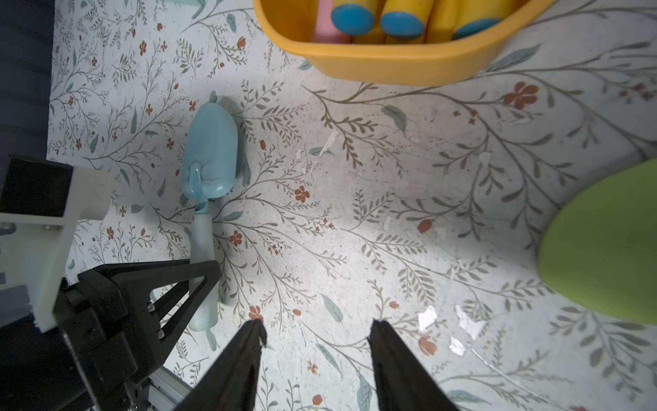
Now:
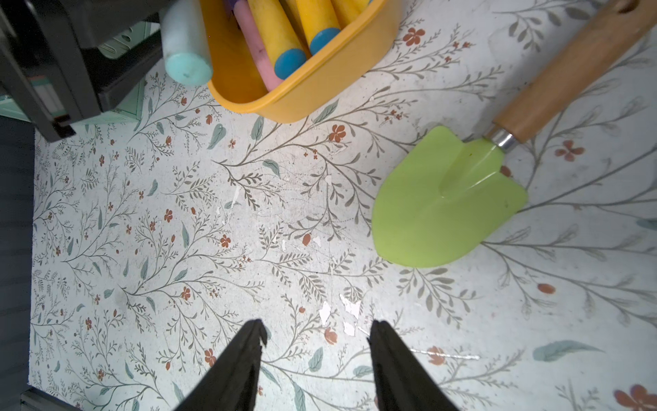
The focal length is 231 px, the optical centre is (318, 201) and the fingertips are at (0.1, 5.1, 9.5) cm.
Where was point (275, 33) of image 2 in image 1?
out of view
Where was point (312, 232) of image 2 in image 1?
[437, 219]
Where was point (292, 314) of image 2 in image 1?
[379, 305]
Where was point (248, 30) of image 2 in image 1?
out of view
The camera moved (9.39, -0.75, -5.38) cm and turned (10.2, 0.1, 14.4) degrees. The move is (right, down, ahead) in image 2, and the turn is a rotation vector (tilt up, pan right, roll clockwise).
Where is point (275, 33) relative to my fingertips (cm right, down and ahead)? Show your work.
Match in image 1: out of view, so can't triangulate
Estimated depth ≈ 17.0 cm
Right of the camera ≈ -3.1 cm
Down from the camera ≈ -11.5 cm
From the fingertips = (right, down, depth) - fingertips = (-3.1, -11.5, 17.0) - (0.1, 5.1, 9.5) = (-3.2, -16.6, 7.5) cm
Would closing now pinch that exact spot? no
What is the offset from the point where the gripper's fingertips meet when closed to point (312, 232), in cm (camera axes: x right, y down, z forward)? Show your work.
Match in image 1: (437, 219)
Lens distortion: small
Without the rotation = (437, 219) rotated by (-10.2, -0.1, -14.4) degrees = (445, 230)
Shift in x = 445 - 312 = 133 px
Pixels from centre = 445 - 318 = 127 px
Depth = (focal length × move right - pixels from centre × move ahead) / shift = (231 × 9.39 - 127 × (-5.38)) / 133 = (2169.09 - (-683.26)) / 133 = 2852.35 / 133 = 21.4 cm
Right of the camera ≈ -0.5 cm
Down from the camera ≈ 2.6 cm
From the fingertips = (right, down, depth) - fingertips = (-0.5, 2.6, 21.4) - (0.1, 5.1, 9.5) = (-0.6, -2.5, 11.9) cm
Would closing now pinch that exact spot? no
